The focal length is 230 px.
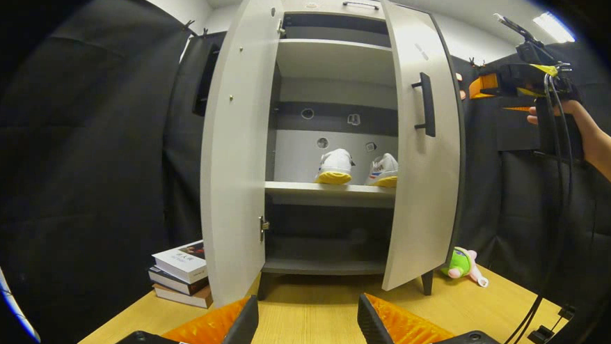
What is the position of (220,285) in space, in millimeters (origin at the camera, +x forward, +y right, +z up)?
(253, -121, -173)

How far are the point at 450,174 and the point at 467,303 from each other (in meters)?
0.42

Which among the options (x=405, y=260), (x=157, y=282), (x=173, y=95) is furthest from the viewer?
(x=173, y=95)

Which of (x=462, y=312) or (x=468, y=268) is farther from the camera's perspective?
(x=468, y=268)

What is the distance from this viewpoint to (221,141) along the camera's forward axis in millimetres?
281

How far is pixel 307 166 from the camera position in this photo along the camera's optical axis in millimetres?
754

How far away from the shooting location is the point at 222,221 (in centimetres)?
28.5

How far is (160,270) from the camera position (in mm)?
457

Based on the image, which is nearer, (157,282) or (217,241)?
(217,241)

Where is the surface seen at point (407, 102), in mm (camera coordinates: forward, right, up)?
(330, 166, 139)

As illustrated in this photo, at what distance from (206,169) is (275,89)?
46.2 centimetres

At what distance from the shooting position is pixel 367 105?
76.1 cm

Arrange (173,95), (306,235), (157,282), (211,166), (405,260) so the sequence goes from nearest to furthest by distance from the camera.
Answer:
(211,166)
(405,260)
(157,282)
(306,235)
(173,95)

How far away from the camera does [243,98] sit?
0.35 meters

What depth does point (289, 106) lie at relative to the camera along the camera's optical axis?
74.7cm

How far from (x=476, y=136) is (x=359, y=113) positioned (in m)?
0.70

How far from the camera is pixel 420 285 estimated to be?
1.729 feet

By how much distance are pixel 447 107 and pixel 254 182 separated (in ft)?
1.51

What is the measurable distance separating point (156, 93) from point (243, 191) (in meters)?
0.89

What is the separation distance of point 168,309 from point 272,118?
25.28 inches

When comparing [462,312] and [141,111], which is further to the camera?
[141,111]

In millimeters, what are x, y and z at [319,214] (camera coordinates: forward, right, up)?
(727, 45, -159)

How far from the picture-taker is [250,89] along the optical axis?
14.85 inches
